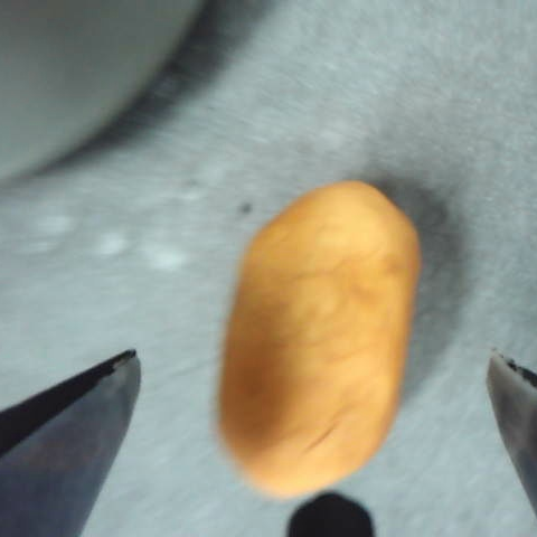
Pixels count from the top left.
Q1. Is the potato seen at column 319, row 329 less than 3.2 cm from the gripper's fingertips?
A1. yes

